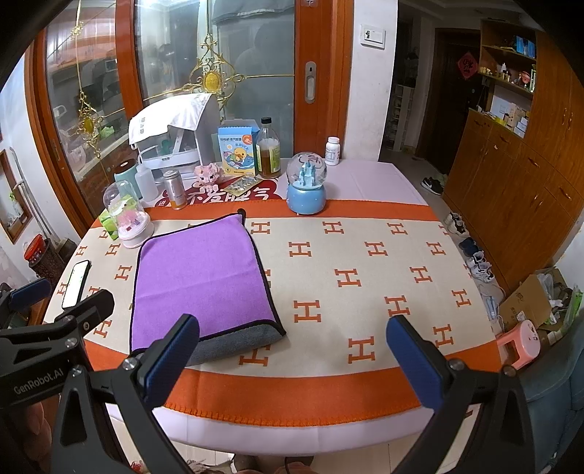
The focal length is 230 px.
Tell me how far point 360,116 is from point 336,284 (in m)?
0.653

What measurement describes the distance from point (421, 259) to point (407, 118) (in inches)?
121.52

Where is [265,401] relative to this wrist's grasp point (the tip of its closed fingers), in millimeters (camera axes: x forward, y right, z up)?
(148, -42, -189)

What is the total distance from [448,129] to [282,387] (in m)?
3.230

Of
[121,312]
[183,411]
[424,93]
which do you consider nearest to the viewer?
[183,411]

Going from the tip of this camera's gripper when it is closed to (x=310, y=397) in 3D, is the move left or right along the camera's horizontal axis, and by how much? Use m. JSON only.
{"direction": "right", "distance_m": 0.024}

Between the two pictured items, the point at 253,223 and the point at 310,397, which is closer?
the point at 310,397

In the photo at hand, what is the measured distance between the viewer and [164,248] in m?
0.478

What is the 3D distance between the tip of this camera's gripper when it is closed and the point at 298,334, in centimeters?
25.0

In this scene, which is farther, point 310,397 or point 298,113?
point 298,113

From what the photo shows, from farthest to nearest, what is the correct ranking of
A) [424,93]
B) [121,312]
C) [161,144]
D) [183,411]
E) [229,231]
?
1. [424,93]
2. [161,144]
3. [229,231]
4. [121,312]
5. [183,411]

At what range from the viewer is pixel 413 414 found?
0.246m

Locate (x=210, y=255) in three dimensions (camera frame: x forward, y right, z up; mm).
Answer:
(468, -181, -9)

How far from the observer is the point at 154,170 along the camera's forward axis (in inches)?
25.91

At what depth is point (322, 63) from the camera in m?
0.560

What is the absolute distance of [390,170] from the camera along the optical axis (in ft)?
2.543

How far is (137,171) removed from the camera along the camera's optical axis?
0.585m

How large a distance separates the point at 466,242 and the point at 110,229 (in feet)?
7.395

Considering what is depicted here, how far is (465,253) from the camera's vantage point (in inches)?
57.84

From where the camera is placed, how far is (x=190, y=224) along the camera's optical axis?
543 mm

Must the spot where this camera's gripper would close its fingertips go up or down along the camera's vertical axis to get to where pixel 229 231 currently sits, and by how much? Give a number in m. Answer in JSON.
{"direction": "up", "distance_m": 0.083}

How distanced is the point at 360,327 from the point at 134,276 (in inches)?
19.79

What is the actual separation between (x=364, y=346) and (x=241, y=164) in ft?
2.100

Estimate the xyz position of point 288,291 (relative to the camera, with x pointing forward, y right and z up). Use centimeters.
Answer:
(41.5, -0.9, -7.6)

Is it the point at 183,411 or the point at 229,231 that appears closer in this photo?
the point at 183,411

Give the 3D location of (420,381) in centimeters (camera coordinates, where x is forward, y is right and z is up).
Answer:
(7.2, 5.5, -5.6)

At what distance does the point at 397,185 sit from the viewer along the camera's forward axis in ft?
2.285
